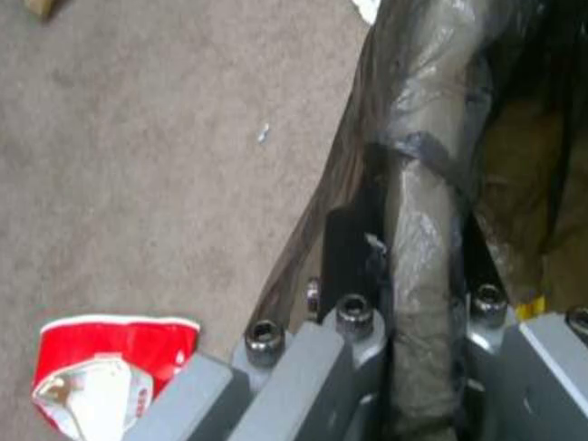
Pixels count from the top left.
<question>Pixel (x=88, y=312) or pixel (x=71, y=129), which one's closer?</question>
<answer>Pixel (x=88, y=312).</answer>
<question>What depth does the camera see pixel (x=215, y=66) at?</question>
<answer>65.2 cm.</answer>
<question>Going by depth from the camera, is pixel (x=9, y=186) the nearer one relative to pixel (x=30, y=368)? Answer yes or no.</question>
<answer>No.</answer>
